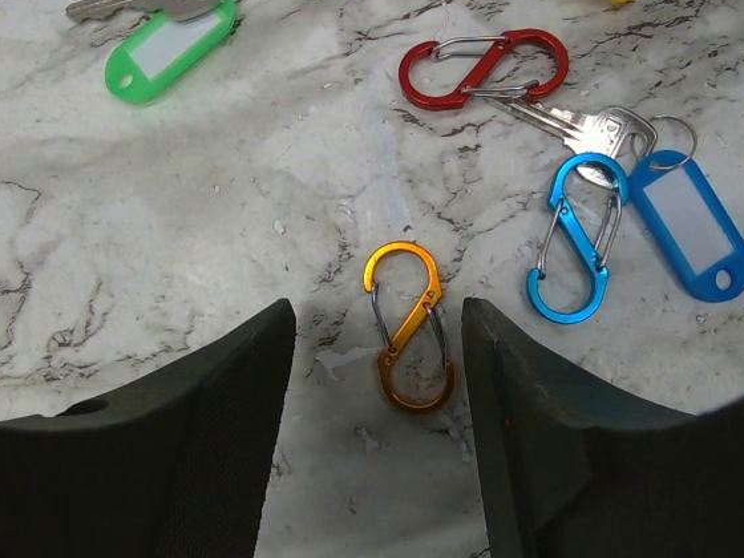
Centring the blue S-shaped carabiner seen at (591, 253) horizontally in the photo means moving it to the left.
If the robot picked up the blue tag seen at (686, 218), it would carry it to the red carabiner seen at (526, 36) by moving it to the left in the frame.
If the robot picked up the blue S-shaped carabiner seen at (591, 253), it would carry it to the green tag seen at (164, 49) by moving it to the left in the frame.
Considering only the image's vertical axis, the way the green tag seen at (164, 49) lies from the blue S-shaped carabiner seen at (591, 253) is up.
